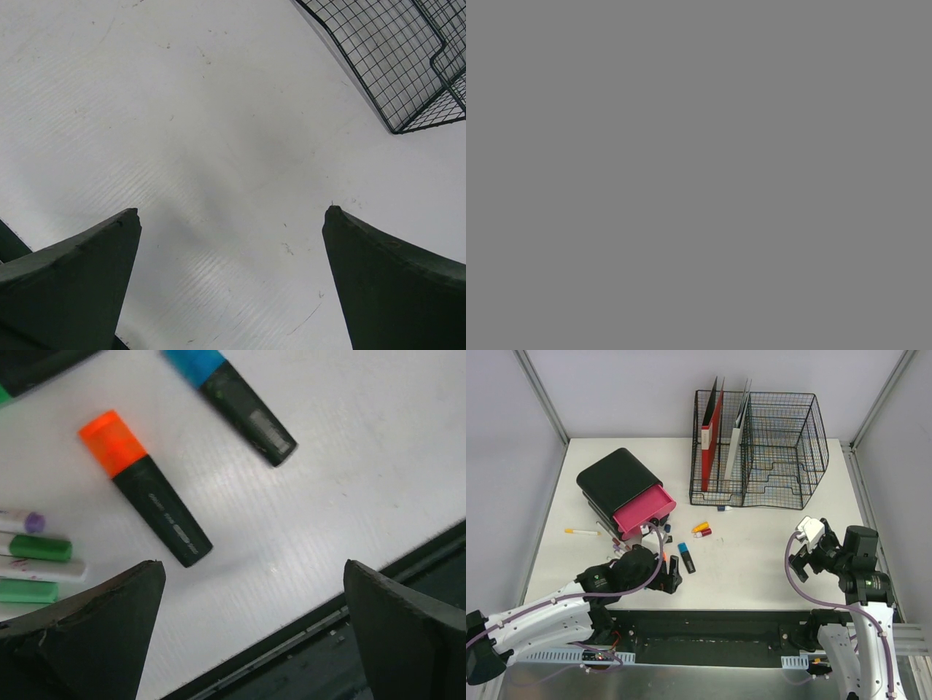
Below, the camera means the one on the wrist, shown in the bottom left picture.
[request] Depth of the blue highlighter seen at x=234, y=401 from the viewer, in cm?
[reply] It's roughly 20.4 cm from the lens.
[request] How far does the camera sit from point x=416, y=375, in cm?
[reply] 24.4 cm or so.
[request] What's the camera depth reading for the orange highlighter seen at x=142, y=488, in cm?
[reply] Maybe 19.6 cm.
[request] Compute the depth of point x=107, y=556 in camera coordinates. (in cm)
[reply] Approximately 21.0 cm.
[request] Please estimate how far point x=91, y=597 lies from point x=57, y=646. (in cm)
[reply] They're about 2.5 cm apart.
